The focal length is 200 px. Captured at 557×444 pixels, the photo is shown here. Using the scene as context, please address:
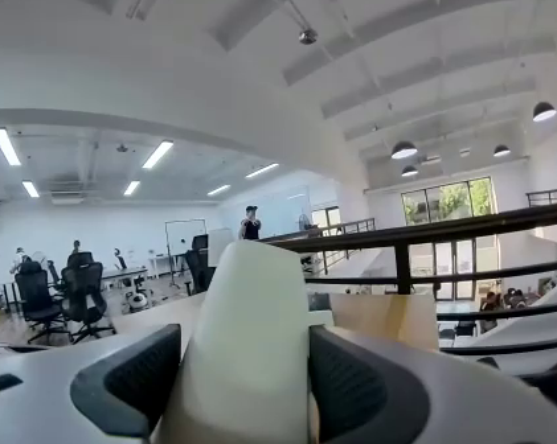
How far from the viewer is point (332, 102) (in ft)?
13.073

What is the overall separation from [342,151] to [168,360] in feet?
18.065

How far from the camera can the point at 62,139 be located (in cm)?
240.2

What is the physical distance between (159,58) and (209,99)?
0.702 meters

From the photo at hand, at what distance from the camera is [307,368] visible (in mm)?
83

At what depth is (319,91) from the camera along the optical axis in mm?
3535

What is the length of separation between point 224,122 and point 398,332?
7.693ft

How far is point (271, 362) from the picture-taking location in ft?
0.253

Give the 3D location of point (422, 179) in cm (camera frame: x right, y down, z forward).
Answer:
(403.1, -120.1, 510.6)

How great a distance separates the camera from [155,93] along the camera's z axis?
1450 millimetres

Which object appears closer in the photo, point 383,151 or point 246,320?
point 246,320

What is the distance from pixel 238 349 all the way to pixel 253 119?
9.294 feet

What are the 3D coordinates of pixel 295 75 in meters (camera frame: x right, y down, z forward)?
(0.372, -2.481, 3.046)

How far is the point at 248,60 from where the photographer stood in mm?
2510

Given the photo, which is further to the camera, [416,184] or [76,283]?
[416,184]

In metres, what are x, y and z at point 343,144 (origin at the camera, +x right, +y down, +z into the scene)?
(1.717, -2.000, 5.073)

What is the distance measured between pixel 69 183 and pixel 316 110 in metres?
6.739

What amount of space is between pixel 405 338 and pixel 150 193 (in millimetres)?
6359

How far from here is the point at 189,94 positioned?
1.756 meters

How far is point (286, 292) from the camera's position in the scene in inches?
4.17

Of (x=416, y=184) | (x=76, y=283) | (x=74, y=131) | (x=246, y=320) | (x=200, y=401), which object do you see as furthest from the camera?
(x=416, y=184)

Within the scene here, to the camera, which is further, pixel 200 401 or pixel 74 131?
pixel 74 131

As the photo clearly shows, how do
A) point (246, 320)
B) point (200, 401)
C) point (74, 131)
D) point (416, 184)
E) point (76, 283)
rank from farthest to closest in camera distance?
point (416, 184), point (74, 131), point (76, 283), point (246, 320), point (200, 401)
